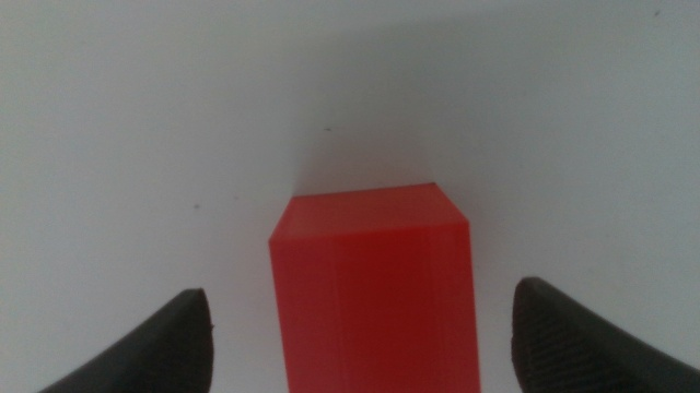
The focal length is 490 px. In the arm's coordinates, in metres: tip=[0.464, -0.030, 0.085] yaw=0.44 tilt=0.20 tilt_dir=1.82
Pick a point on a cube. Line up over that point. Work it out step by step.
Cube: pixel (374, 286)
Spot straight below the gripper: (362, 303)
Error right in the picture ≈ 0.003 m
Error up in the picture ≈ 0.004 m
Picture right, in the arm's axes = (cos(yaw), sin(yaw)) = (cos(0.44), sin(0.44)) = (0.905, 0.426)
Picture up, in the arm's axes = (-sin(yaw), cos(yaw)) = (-0.426, 0.905)
Move = error right × picture right + error up × picture up = 0.003 × (0.905, 0.426) + 0.004 × (-0.426, 0.905) = (0.001, 0.005) m
Target = tip + move = (0.464, -0.030) + (0.001, 0.005) = (0.465, -0.025) m
Length of the move = √(0.001² + 0.005²) = 0.005 m
Lined up before the move (within 0.02 m)? 0.005 < 0.02, so yes
